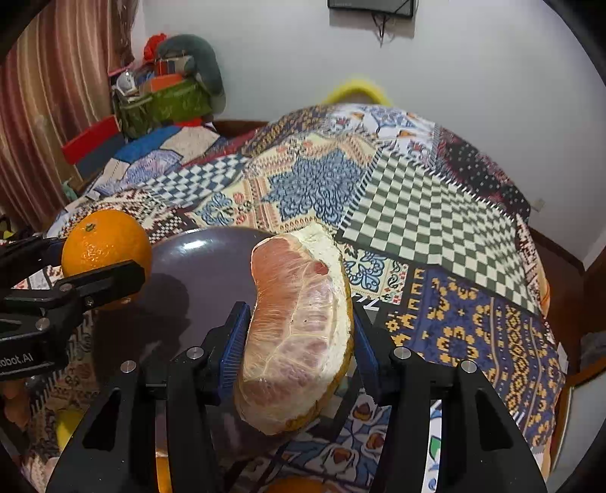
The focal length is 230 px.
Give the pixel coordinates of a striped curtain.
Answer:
(49, 106)

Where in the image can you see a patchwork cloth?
(417,197)

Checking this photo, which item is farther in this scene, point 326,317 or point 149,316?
point 149,316

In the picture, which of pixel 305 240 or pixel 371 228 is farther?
pixel 371 228

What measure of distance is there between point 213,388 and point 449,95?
1.317m

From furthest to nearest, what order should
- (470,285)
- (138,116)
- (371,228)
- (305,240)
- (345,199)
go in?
1. (138,116)
2. (345,199)
3. (371,228)
4. (470,285)
5. (305,240)

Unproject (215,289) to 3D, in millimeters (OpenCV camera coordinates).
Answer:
(-65, 30, 179)

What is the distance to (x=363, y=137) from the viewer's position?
12.28 inches

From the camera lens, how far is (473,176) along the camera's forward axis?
11.82 inches

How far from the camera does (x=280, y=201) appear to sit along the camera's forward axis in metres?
0.257

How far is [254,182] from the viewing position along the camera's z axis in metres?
0.297

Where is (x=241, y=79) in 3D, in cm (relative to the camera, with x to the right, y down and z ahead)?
(-33.7, -106.1, 113.5)

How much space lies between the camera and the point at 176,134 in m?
0.756

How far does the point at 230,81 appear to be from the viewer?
1.166 meters

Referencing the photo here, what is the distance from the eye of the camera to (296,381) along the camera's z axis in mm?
81

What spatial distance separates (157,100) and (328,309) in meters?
1.465

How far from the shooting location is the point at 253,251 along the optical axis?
149 mm

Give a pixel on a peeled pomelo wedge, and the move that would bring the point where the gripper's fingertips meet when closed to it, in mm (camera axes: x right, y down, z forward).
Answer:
[299,334], offset (0, -2, -34)

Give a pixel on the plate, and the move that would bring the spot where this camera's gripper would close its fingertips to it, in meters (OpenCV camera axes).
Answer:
[205,262], offset (-0.080, -0.027, 0.064)

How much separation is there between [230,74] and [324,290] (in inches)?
61.97

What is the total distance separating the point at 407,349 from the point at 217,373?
6.8 centimetres
